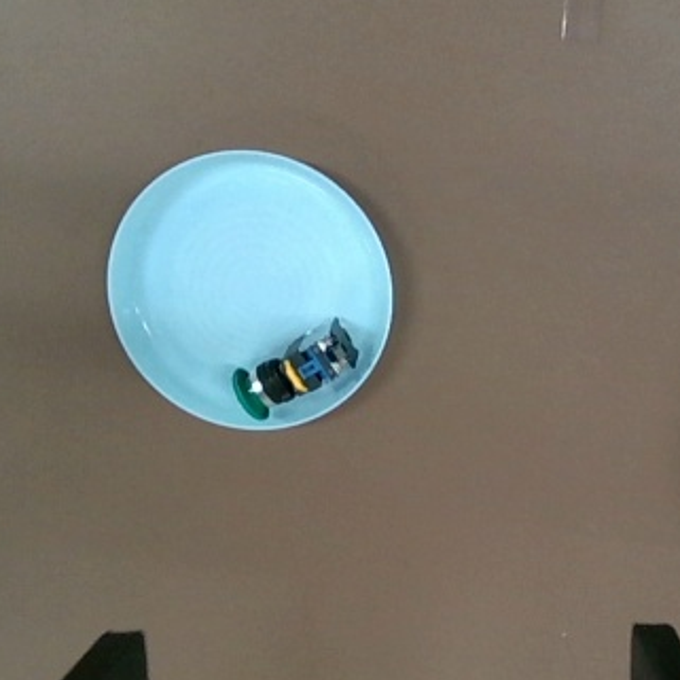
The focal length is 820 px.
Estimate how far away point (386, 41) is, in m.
0.504
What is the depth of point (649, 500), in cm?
58.2
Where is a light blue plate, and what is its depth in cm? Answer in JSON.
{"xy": [187, 272], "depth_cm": 54.3}
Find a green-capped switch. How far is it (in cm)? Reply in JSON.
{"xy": [297, 373], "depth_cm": 52.4}
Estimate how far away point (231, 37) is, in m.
0.506
